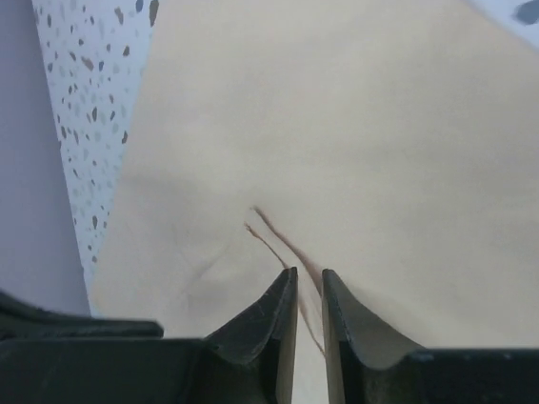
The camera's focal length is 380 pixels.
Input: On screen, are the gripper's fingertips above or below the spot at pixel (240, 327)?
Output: above
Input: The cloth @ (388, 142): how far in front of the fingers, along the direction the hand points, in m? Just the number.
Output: 0.121
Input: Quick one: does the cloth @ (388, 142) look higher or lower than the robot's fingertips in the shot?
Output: higher
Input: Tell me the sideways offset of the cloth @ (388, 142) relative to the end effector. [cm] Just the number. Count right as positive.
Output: +5.1
